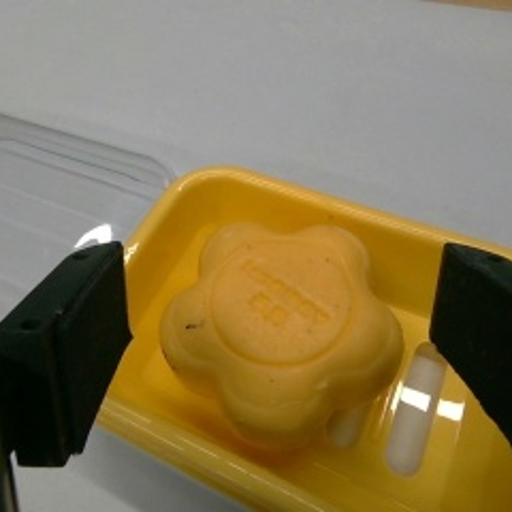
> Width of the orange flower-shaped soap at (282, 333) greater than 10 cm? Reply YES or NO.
NO
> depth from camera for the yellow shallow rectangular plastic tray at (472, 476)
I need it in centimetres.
Around 12.8 cm
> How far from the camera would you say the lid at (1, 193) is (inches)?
Around 8.5 in
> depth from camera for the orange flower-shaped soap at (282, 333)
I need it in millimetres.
Around 116 mm
